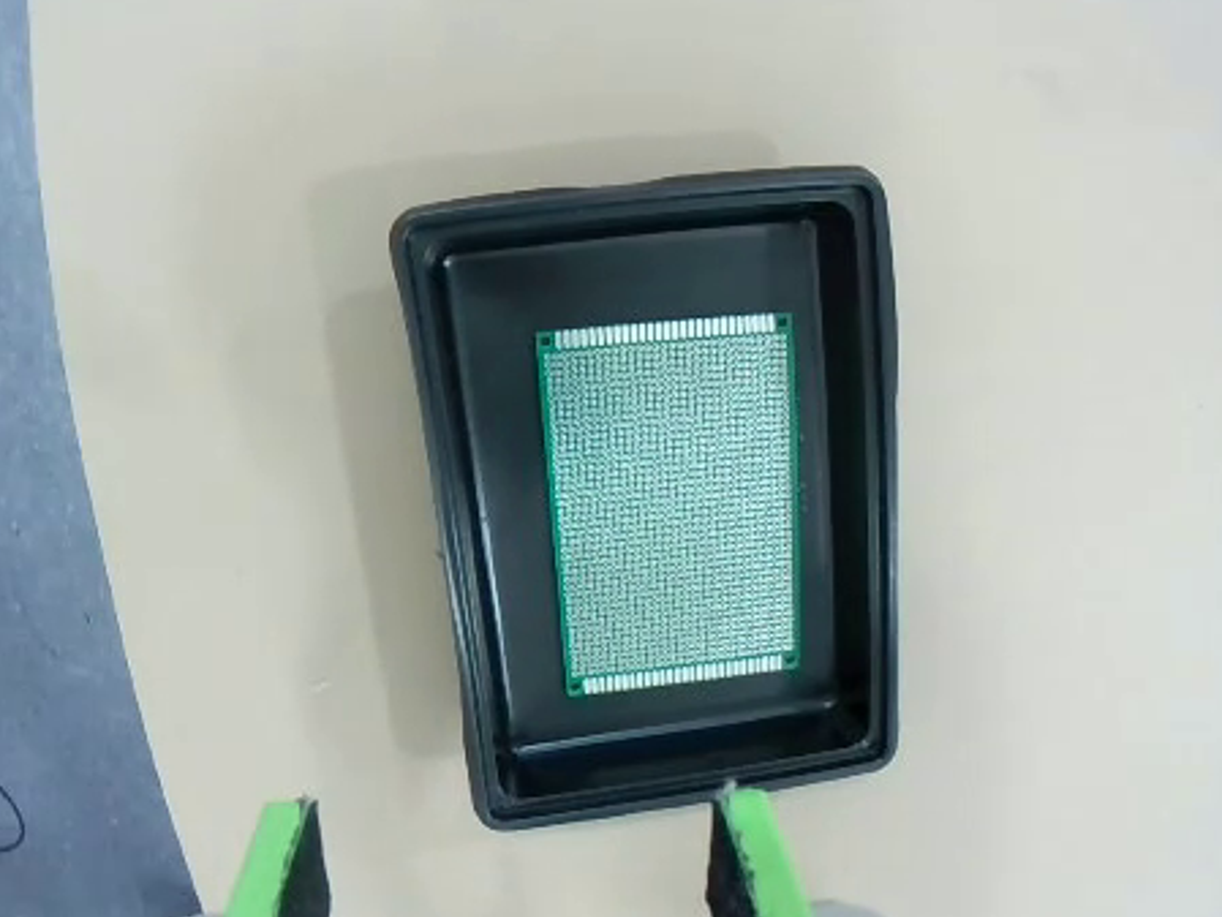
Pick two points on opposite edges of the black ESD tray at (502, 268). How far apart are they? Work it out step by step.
Physical size ≈ 13.3 cm
Opposite edges: (438, 521), (894, 456)
Size in the image = sqrt((894 - 438)^2 + (521 - 456)^2) = 461 px
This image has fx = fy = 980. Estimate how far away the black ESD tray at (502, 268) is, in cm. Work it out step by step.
Depth = focal length * physical size / size in the image = 980 * 13.3 / 461 = 28.3 cm
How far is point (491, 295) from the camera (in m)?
0.281
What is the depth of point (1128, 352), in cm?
29.7
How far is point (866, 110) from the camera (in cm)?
27.2
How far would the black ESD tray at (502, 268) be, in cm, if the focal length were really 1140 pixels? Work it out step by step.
Depth = focal length * physical size / size in the image = 1140 * 13.3 / 461 = 32.9 cm
